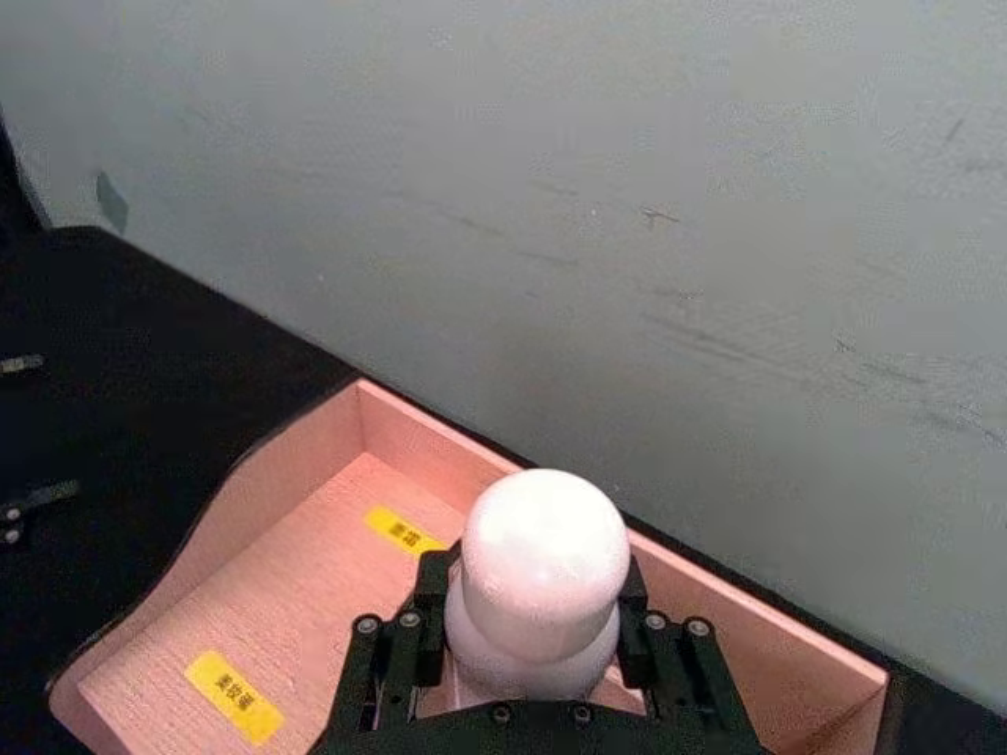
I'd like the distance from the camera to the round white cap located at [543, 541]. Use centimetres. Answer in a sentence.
The round white cap located at [543, 541] lies at roughly 11.8cm from the camera.

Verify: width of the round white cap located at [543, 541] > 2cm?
Yes.

